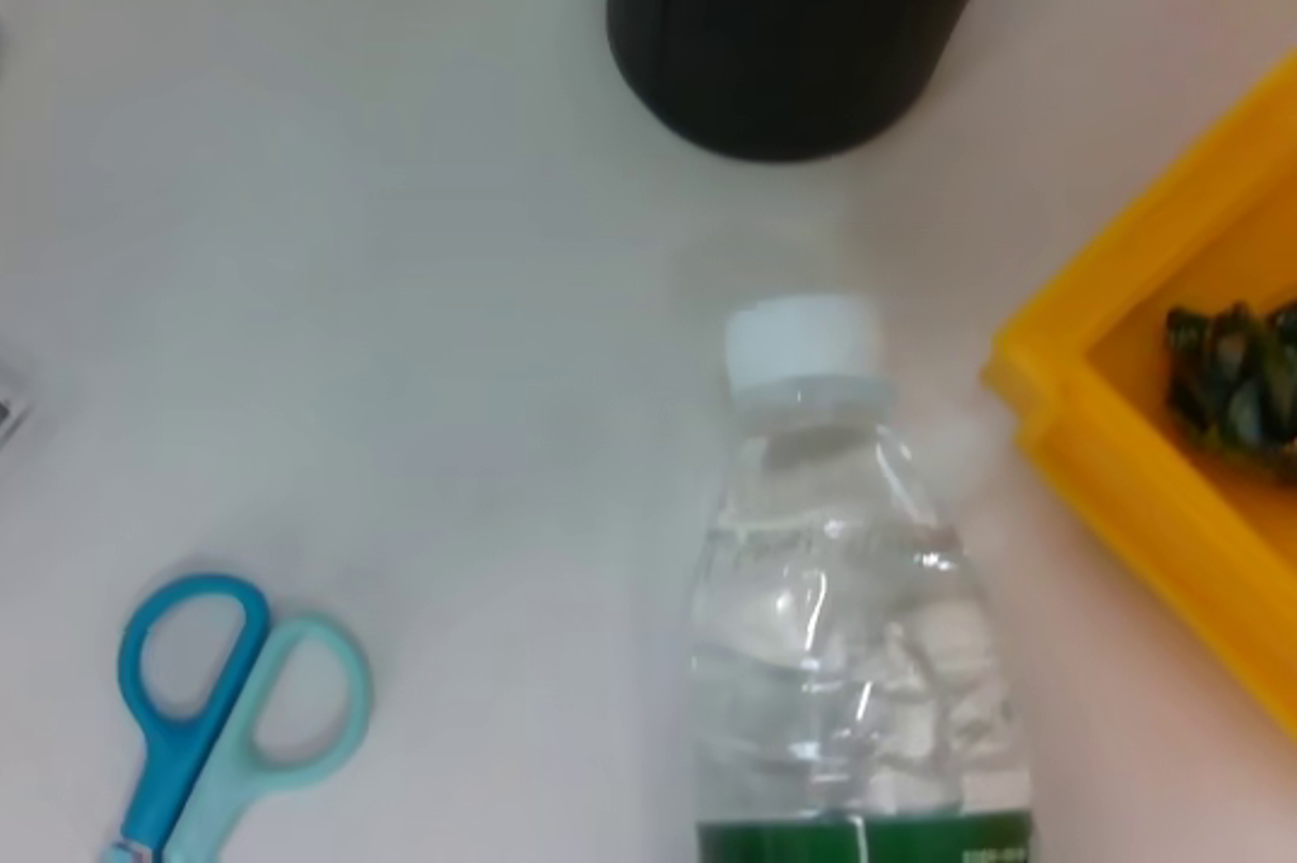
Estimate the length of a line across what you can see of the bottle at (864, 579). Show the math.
Actual size ~ 5.3 cm
Edges: (695, 579), (975, 579)
Size in the image = 975 - 695 = 280 px
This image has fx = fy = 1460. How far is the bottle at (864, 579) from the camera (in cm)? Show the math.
Depth = focal length * actual size / size in the image = 1460 * 5.3 / 280 = 27.6 cm
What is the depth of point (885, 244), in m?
0.327
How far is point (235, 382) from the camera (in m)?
0.322
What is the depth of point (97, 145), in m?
0.342
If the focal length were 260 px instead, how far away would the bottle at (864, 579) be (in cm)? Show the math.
Depth = focal length * actual size / size in the image = 260 * 5.3 / 280 = 4.9 cm
